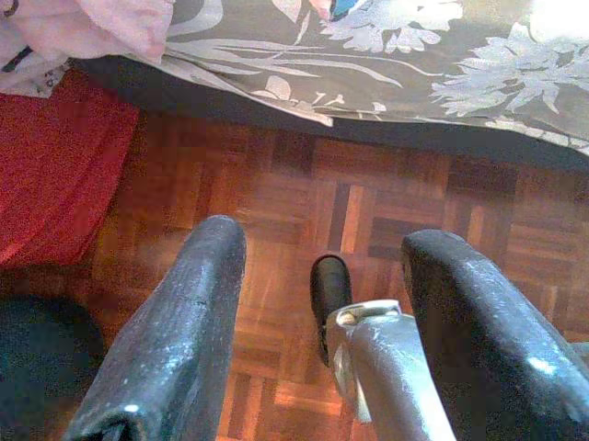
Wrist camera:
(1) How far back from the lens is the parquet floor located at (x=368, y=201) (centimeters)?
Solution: 68.3
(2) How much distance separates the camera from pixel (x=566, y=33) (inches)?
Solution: 10.5
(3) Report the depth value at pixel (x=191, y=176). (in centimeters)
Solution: 68.3
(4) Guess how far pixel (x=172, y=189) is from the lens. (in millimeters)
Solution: 683
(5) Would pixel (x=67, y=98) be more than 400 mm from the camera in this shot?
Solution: Yep
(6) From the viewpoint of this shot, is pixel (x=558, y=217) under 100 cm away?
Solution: Yep
